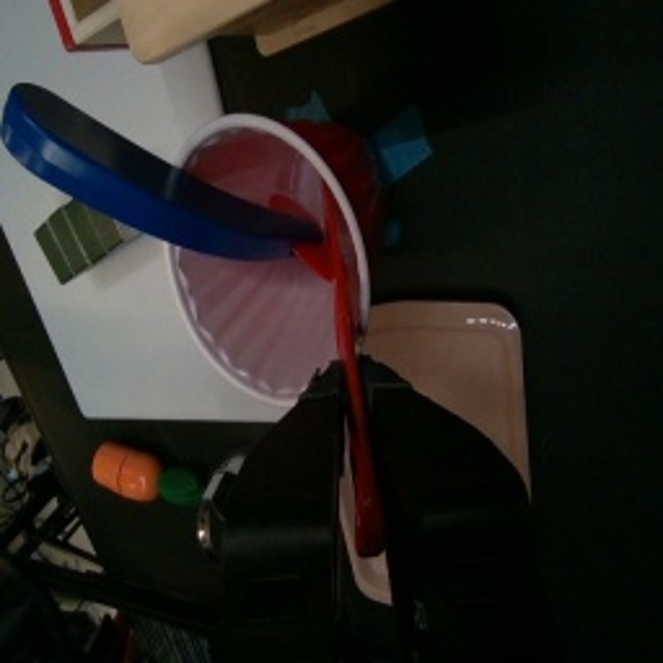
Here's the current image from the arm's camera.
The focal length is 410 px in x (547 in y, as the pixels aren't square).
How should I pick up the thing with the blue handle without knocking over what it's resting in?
Hold the blue handle and lift gently.
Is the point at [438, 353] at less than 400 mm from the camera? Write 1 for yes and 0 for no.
1
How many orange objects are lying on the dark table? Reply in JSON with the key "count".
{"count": 1}
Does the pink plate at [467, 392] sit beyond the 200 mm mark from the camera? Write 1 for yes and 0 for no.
1
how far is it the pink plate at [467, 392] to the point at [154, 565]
435 mm
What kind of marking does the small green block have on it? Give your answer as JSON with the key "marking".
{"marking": "pale lines"}
